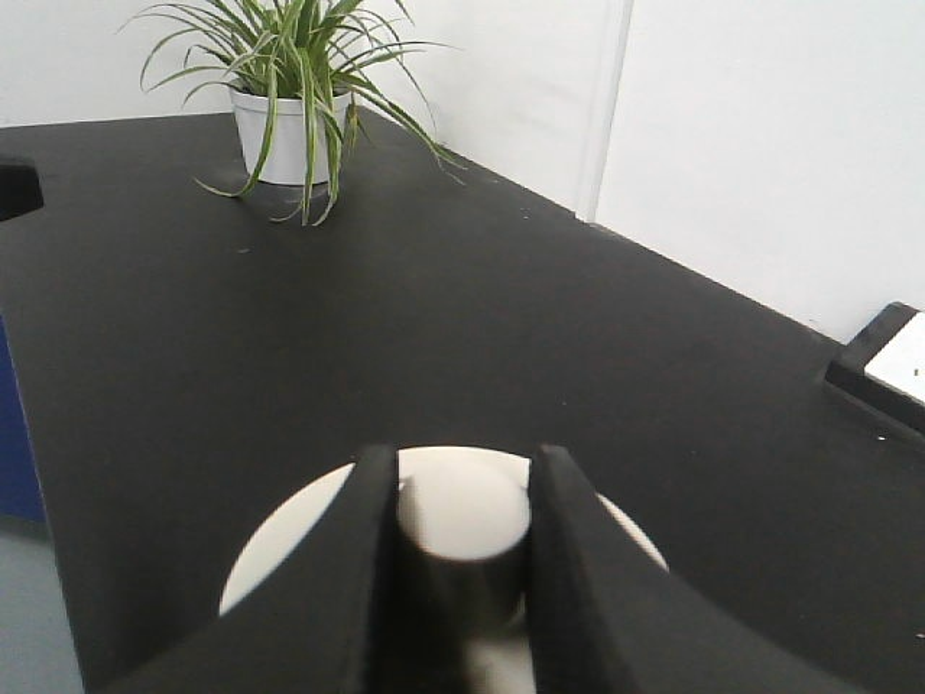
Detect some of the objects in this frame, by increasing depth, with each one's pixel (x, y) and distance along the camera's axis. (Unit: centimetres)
- black plastic part: [603, 618]; 7.8 cm
- black plastic part: [314, 626]; 7.9 cm
- white plate: [499, 664]; 11.0 cm
- black plastic part: [20, 190]; 31.6 cm
- black plastic part: [846, 372]; 67.5 cm
- green potted plant: [295, 75]; 98.3 cm

